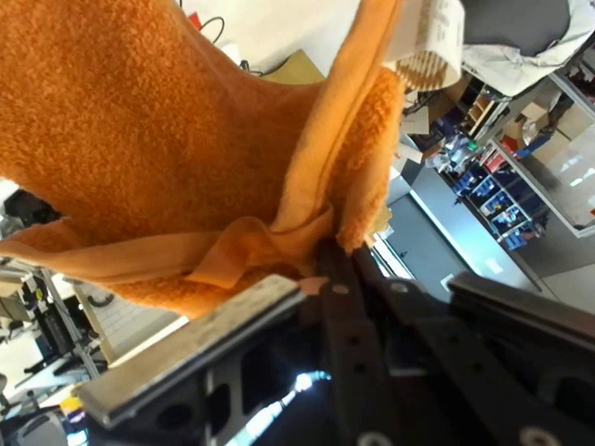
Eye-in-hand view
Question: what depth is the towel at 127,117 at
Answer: Depth: 18.4 centimeters.

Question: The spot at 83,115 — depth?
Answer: 17.9 centimeters.

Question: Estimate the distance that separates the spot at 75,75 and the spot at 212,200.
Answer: roughly 7.3 centimeters

